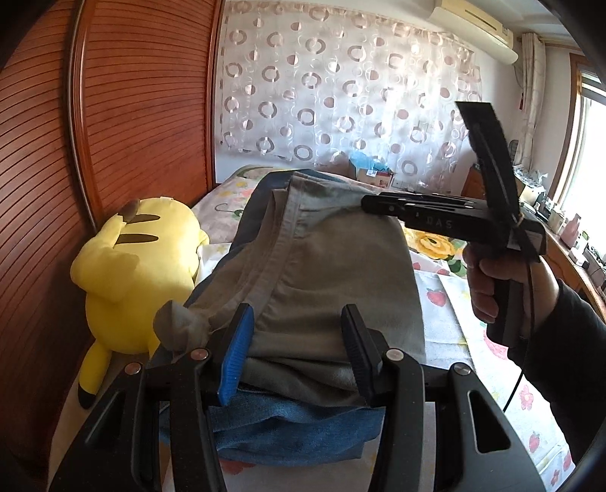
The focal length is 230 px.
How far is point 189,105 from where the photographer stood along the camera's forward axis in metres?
0.665

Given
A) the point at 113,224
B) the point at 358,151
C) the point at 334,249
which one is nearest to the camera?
the point at 334,249

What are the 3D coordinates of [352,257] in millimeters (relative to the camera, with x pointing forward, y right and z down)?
(153, 37, 1)

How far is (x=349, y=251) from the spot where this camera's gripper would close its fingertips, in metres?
0.058

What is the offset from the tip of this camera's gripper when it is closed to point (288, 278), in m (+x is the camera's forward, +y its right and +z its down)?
(0.009, -0.005, -0.021)

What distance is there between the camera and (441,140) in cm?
150.1

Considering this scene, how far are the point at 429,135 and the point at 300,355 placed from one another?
2042 mm

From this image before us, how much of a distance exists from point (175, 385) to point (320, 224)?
14.9 centimetres

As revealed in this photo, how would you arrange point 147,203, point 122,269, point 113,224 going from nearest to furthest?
point 122,269, point 113,224, point 147,203

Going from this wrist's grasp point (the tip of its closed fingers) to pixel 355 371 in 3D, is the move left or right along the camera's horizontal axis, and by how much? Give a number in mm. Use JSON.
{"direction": "right", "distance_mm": 23}

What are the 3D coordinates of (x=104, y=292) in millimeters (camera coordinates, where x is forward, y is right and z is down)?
(262, -290, 55)

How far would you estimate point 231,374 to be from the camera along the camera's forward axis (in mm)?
74

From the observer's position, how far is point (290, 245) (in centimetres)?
16.1

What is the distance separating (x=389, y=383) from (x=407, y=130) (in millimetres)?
1989

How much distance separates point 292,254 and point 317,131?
1.786 metres

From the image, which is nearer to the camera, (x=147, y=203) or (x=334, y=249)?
(x=334, y=249)

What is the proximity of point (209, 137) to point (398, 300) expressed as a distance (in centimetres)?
102.5

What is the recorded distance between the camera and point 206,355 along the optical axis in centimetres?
7.4

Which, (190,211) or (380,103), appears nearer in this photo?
(190,211)

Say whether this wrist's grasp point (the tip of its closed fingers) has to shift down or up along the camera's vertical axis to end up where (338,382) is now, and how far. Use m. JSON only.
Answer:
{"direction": "down", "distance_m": 0.023}

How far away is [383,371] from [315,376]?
0.038 metres

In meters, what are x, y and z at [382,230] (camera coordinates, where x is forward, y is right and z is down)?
(0.175, 0.067, -0.020)

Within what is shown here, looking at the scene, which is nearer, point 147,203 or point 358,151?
point 147,203

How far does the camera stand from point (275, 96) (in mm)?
1498

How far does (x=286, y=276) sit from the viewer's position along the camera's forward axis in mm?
141

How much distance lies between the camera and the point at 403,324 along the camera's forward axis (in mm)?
122

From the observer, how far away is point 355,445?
117 millimetres
